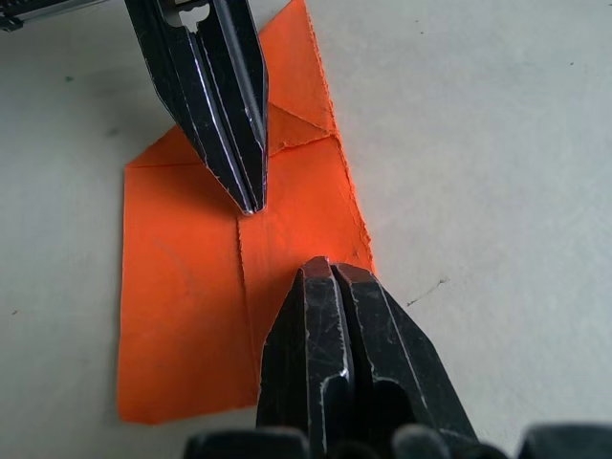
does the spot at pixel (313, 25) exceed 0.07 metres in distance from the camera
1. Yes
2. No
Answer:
1
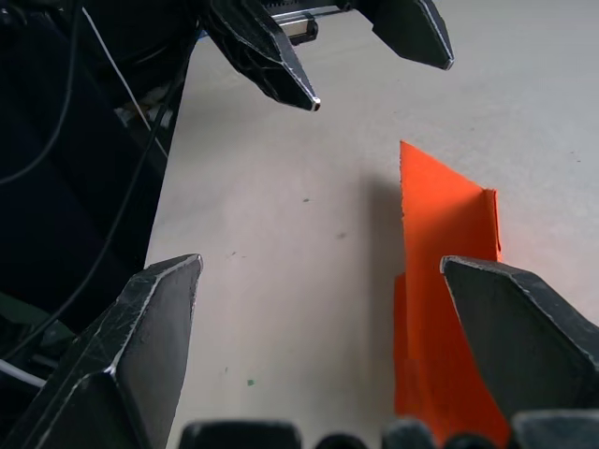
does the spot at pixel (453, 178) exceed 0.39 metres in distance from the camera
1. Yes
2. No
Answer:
2
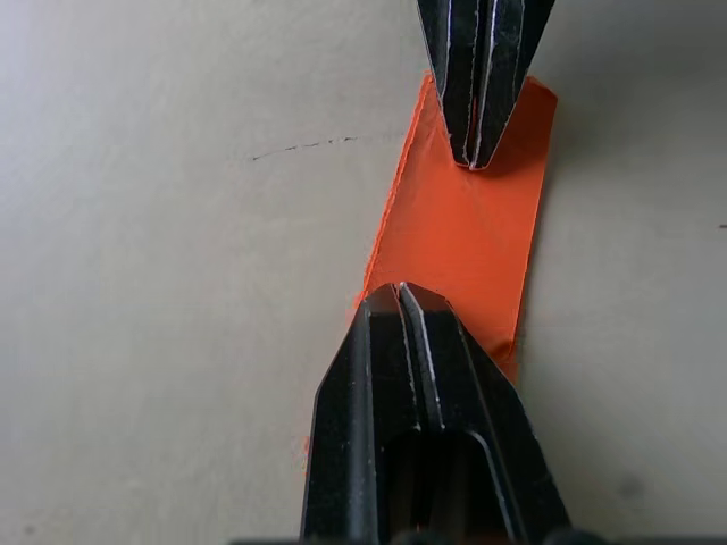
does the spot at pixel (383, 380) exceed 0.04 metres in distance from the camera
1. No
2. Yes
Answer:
2
